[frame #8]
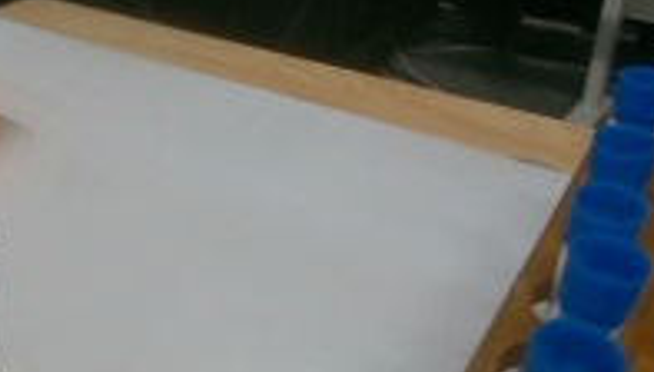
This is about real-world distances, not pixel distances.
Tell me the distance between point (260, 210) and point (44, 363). 13.7 centimeters
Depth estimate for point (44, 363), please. 29.0 centimeters
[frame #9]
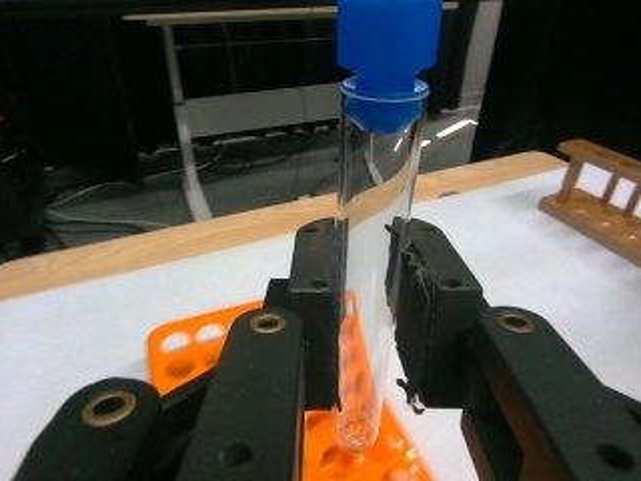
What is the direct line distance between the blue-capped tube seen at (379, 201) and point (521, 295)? 37.4 centimeters
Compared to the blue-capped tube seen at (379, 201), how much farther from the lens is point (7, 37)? 147.3 centimeters
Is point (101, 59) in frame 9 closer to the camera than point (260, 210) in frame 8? no
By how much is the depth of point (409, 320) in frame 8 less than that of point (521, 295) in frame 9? 8.4 centimeters
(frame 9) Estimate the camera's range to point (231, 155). 217.7 centimeters
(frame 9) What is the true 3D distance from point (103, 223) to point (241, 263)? 144.7 centimeters
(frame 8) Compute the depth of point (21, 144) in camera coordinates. 43.8 centimeters
